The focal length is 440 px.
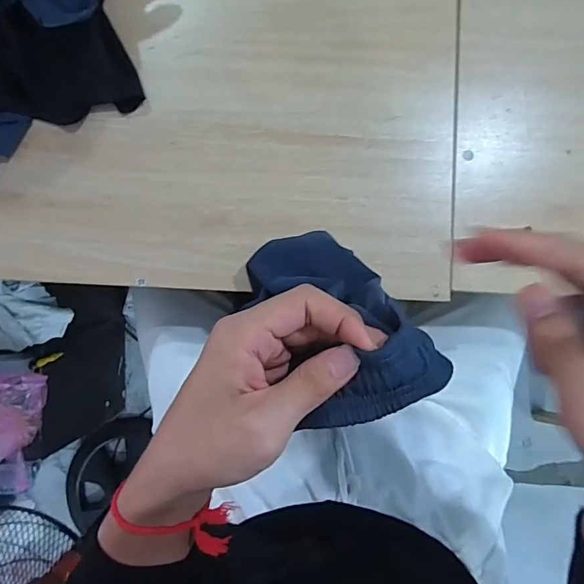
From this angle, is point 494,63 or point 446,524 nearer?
point 446,524

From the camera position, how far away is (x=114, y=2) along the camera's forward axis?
498 millimetres

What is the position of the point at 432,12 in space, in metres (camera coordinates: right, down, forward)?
(0.159, -0.321, 0.504)

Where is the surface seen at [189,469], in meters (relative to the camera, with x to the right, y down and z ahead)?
(-0.054, 0.092, 0.227)

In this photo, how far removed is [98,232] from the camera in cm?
48.4

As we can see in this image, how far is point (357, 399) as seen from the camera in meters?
0.254

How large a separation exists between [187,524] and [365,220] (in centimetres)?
34.7

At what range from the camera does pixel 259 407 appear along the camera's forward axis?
22.5 cm

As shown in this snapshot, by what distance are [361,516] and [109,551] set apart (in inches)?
8.61

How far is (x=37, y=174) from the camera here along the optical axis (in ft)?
1.601

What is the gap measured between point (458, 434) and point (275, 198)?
33.7cm

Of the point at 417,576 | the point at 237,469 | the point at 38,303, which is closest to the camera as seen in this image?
the point at 237,469

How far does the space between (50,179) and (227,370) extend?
0.395m

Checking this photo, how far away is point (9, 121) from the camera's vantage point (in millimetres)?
484

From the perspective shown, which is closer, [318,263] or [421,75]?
[318,263]

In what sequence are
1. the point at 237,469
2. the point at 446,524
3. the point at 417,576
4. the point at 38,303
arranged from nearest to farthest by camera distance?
the point at 237,469 < the point at 417,576 < the point at 446,524 < the point at 38,303

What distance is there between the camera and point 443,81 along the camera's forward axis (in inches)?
19.83

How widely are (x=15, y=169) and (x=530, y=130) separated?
1.929ft

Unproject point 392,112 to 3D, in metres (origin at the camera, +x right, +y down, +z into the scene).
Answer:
(0.112, -0.203, 0.499)

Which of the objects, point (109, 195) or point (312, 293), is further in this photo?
point (109, 195)

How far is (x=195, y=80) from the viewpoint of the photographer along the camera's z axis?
0.497 meters

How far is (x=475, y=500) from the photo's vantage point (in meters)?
0.456

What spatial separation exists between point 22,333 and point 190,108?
60.7 cm
